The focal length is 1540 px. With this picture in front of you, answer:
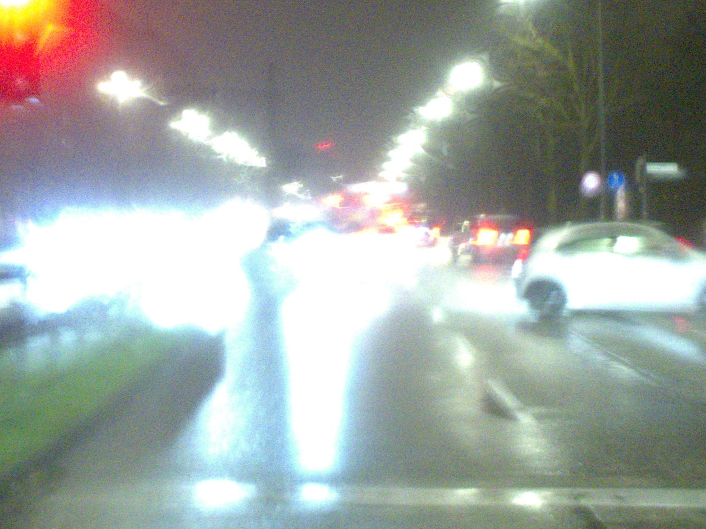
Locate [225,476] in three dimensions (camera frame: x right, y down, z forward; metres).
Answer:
(-0.78, 1.30, 9.48)

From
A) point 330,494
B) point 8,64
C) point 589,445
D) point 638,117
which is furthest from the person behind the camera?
point 638,117

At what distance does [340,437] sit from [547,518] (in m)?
3.37

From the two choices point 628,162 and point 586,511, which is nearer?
point 586,511

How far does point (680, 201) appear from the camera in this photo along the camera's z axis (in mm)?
49037

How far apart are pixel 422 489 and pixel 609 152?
48.1m

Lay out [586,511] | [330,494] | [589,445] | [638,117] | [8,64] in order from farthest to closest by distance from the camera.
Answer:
1. [638,117]
2. [8,64]
3. [589,445]
4. [330,494]
5. [586,511]

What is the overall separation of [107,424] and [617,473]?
12.7 ft

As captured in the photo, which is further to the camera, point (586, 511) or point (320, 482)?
point (320, 482)

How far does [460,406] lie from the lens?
1303 cm

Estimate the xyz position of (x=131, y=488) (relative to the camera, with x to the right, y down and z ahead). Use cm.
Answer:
(-129, 130, 897)

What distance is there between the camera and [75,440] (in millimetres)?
10185

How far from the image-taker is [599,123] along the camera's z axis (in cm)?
5579

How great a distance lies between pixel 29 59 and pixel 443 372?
615 cm

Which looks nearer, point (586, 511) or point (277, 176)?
point (586, 511)

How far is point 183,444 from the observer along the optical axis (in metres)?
10.9

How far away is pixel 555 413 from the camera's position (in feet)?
42.0

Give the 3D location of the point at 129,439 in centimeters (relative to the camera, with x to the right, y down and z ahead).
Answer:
(-161, 125, 1108)

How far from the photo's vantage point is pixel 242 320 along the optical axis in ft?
75.9

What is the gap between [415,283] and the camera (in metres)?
45.7

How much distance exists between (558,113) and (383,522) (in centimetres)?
4913

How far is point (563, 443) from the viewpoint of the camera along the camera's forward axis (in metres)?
10.9

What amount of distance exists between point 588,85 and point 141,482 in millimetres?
53335
